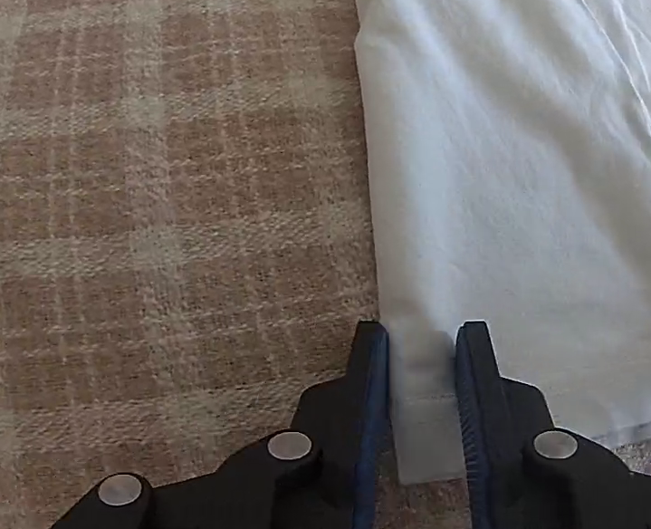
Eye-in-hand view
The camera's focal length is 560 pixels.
1. How far away does the white shirt at (550, 28) sit from the point where this was shot? Use cm.
16.2cm
2. depth check: pixel (359, 195) beyond pixel (414, 442)?
yes
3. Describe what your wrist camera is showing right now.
A piece of white fabric, which looks like a garment, lies on a brown and beige plaid cloth. Your two black gripper fingers reach in from the bottom of the view, on either side of the fabric's lower left corner.
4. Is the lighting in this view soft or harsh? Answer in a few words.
Soft and fairly dim.
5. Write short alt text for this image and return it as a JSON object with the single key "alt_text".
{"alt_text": "Black gripper fingers on either side of the corner of a white cloth item lying on a brown and beige plaid fabric."}
6. What is the depth value of pixel (300, 161)? Use cm.
14.4cm
